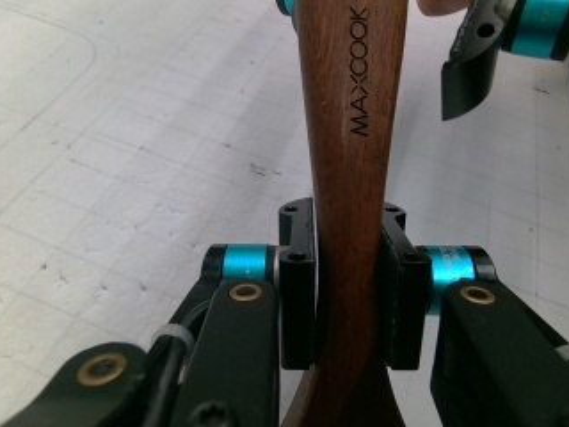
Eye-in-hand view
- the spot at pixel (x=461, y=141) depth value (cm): 21.2
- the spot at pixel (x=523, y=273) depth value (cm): 16.7
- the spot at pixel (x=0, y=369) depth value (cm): 13.1
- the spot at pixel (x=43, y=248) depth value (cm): 15.6
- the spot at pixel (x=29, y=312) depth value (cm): 14.2
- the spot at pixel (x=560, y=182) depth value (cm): 20.2
